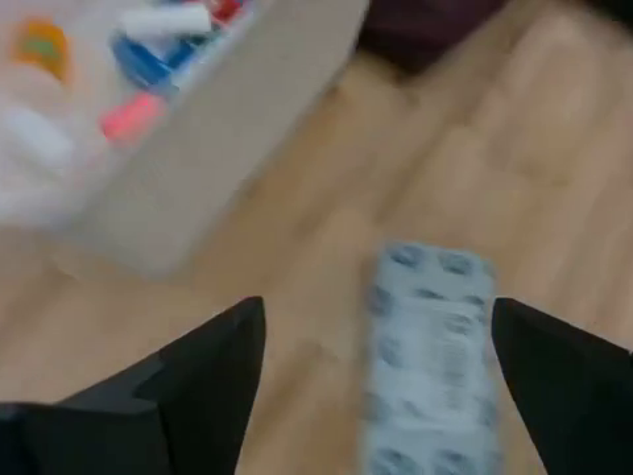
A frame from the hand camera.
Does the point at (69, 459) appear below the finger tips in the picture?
Yes.
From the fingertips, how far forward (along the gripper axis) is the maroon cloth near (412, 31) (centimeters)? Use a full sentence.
In the pointing direction, the distance still to close between the jaws and the maroon cloth near (412, 31) is 41.6 cm.
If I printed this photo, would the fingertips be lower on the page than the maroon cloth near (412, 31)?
Yes.
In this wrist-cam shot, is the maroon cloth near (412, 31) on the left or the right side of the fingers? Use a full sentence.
To grasp the maroon cloth near (412, 31), the jaws have to slide right.
